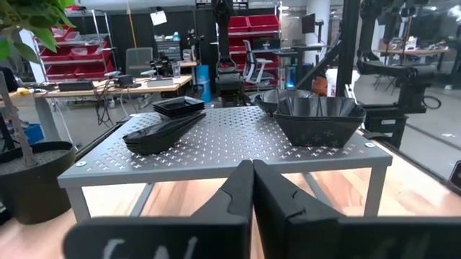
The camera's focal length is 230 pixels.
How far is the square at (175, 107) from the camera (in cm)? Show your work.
Real size ~ 7.3 cm
Edges: (156, 111), (203, 102)
Size in the image = sqrt((203 - 156)**2 + (111 - 102)**2) = 48 px
Distance = focal length * real size / size in the image = 230 * 7.3 / 48 = 35.0 cm
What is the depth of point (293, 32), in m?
4.215
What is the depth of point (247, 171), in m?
0.091
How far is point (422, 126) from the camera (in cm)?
304.5
